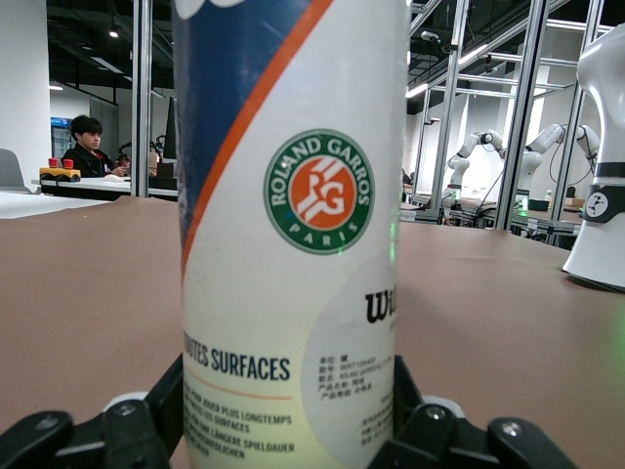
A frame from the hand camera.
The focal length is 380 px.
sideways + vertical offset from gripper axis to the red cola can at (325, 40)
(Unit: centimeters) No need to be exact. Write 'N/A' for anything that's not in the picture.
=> N/A
